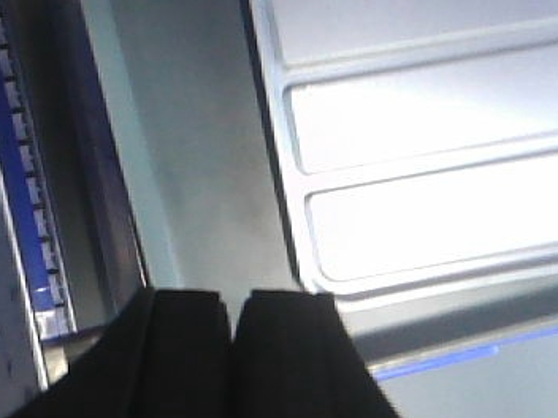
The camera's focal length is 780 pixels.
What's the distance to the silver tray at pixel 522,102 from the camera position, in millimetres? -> Around 316mm.
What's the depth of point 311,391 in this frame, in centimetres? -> Looks like 8.5cm.
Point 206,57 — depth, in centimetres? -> 29.9cm.
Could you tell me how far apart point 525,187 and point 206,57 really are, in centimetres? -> Estimated: 13.3cm.
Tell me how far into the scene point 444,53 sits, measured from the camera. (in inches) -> I'd say 12.3in.
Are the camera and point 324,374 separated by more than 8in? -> No.
